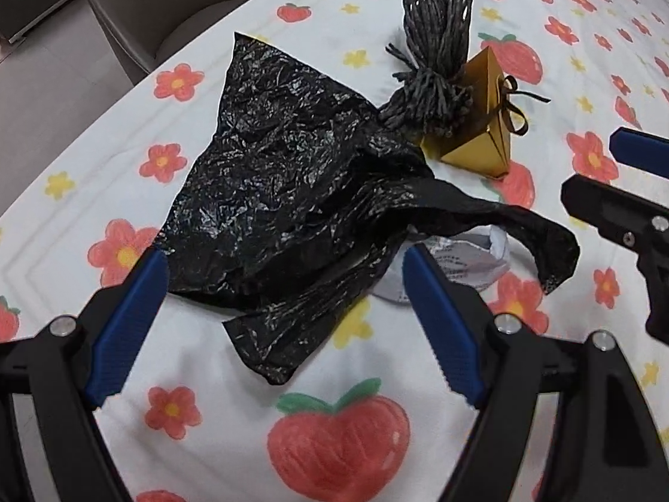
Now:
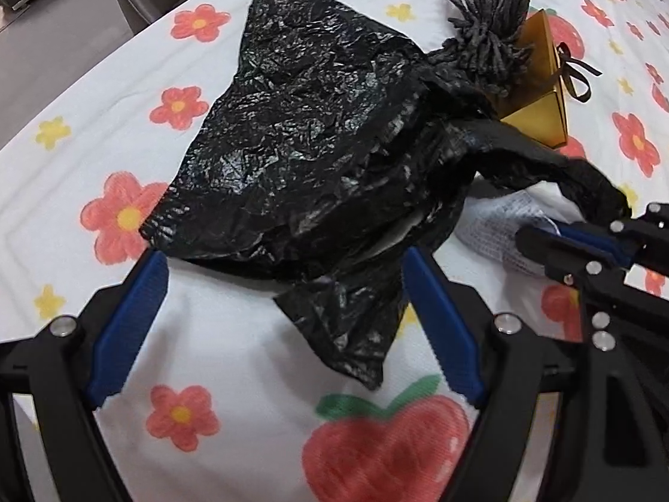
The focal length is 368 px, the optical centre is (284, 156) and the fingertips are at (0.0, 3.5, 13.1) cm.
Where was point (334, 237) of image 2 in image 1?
[275, 278]
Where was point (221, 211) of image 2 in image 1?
[200, 252]
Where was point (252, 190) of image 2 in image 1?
[225, 235]
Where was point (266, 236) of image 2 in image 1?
[228, 275]
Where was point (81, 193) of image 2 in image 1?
[86, 237]
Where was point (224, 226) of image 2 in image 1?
[201, 265]
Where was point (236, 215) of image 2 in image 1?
[210, 256]
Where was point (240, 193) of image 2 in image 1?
[215, 237]
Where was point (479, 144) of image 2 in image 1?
[399, 203]
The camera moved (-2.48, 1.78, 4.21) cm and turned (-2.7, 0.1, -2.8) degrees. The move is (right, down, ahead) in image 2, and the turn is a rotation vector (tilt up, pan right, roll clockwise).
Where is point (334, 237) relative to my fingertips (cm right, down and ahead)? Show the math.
In image 1: (275, 278)
Lens distortion: small
With the camera's turn undone = (275, 278) rotated by (2.7, -0.1, 2.8) degrees = (269, 258)
Parallax in x = 269 − 334 = -65 px
Pixels from centre = 269 − 284 = -15 px
Depth = (focal length × move right − pixels from centre × move ahead) ÷ parallax = (368 × (-2.48) − (-15) × 4.21) ÷ (-65) = (-912.64 − (-63.15)) ÷ (-65) = -849.49 ÷ (-65) = 13.1 cm
Right of the camera = (x − centre x) × depth ÷ focal length = (334 − 284) × 13.1 ÷ 368 = 1.8 cm
Down from the camera = (y − centre y) × depth ÷ focal length = (237 − 156) × 13.1 ÷ 368 = 2.9 cm
From the fingertips = (right, down, depth) − fingertips = (1.8, 2.9, 13.1) − (0.0, 3.5, 13.1) = (1.8, -0.6, 0.0) cm
If I closed now, would that point be between the fingertips? yes
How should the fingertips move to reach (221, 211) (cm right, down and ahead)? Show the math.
In image 1: (200, 252)
Lens distortion: too large to triangulate
Depth by eye ≈ 16.4 cm
Right of the camera = (x − centre x) × depth ÷ focal length = (221 − 284) × 16.4 ÷ 368 = -2.8 cm
Down from the camera = (y − centre y) × depth ÷ focal length = (211 − 156) × 16.4 ÷ 368 = 2.5 cm
From the fingertips = (right, down, depth) − fingertips = (-2.8, 2.5, 16.4) − (0.0, 3.5, 13.1) = (-2.8, -1.0, 3.3) cm
If I closed now, would that point be between the fingertips? no
